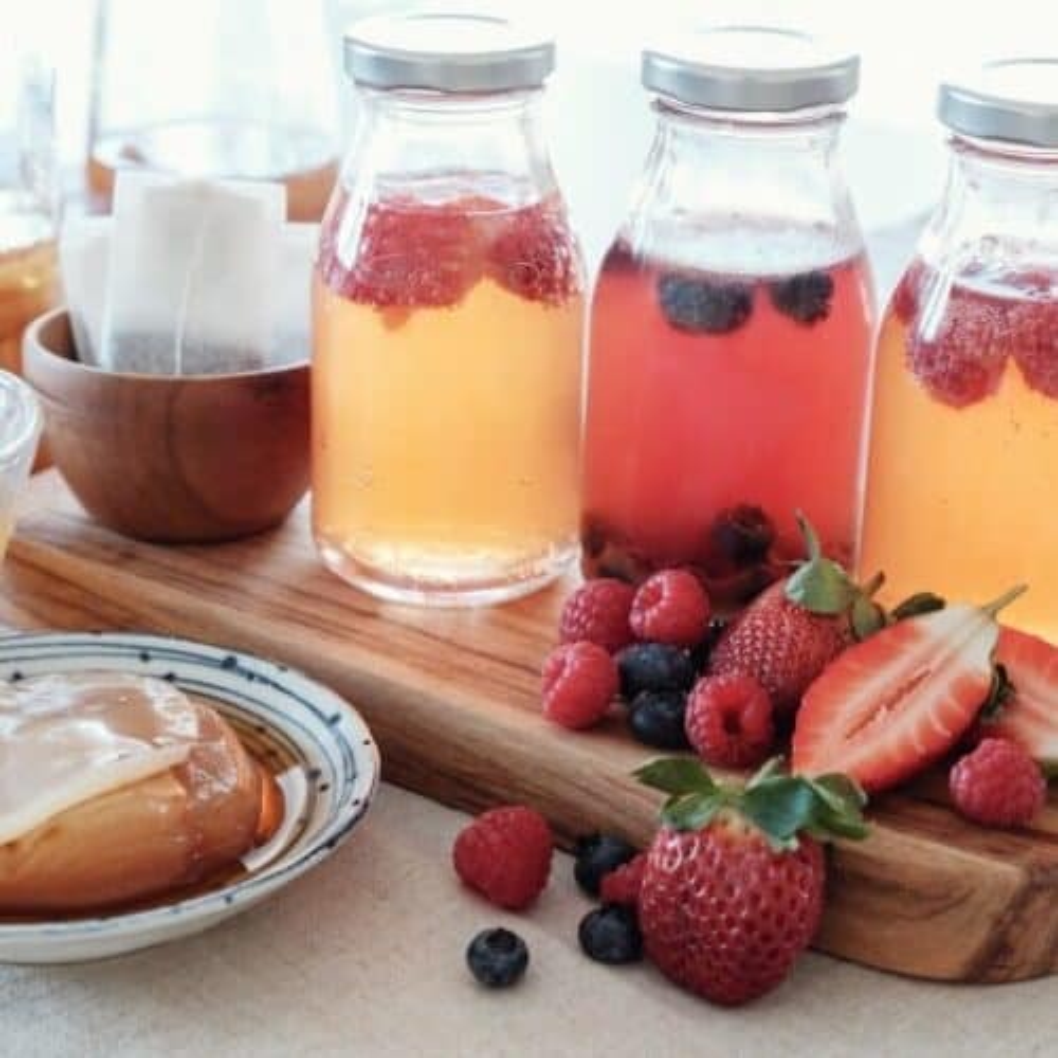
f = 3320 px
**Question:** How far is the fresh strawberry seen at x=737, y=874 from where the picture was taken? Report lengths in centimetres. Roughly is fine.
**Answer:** 65

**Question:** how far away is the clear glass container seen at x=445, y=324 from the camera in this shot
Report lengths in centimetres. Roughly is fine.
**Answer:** 77

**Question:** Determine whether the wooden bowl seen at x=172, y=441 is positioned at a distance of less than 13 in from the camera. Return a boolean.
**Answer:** False

